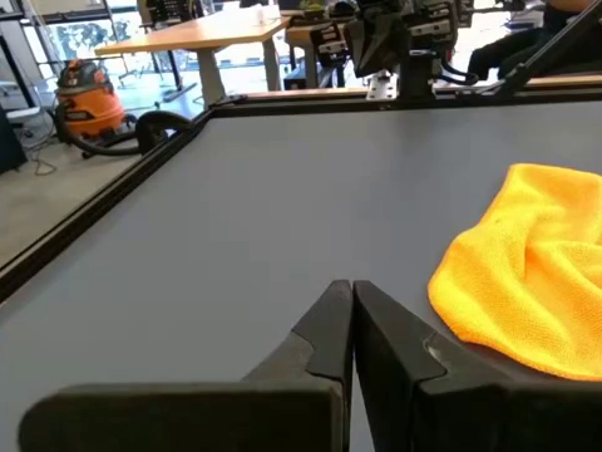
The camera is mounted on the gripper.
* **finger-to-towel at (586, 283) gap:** 9.1 in
